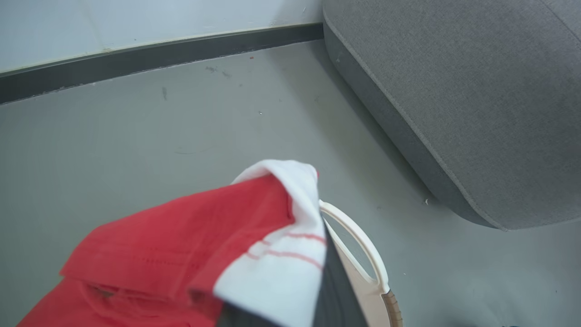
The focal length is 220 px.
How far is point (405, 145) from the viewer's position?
423 mm

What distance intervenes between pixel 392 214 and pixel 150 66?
1.799ft

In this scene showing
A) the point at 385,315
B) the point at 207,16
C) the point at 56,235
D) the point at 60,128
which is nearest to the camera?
the point at 385,315

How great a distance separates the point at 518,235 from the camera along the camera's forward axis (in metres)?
0.541

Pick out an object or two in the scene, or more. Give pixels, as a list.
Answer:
- red clothing (181, 236)

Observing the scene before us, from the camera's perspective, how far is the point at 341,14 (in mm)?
404

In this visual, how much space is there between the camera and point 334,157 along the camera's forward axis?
456 mm

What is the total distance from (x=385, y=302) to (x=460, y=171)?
10.18 inches

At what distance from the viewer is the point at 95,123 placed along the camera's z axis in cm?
33.5

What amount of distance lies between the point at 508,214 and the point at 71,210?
0.638 meters

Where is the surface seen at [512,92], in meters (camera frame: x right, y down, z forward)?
(0.280, -0.102, 0.264)

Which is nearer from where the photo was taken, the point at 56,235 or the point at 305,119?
the point at 56,235

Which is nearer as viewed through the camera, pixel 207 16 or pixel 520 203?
pixel 520 203

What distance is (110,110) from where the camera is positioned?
0.350 meters

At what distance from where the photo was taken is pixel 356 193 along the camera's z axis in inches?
17.28

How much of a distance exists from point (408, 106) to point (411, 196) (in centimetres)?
20.6

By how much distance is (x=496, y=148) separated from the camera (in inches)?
11.75

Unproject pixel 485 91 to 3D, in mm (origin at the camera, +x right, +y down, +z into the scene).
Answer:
(261, -110, 284)
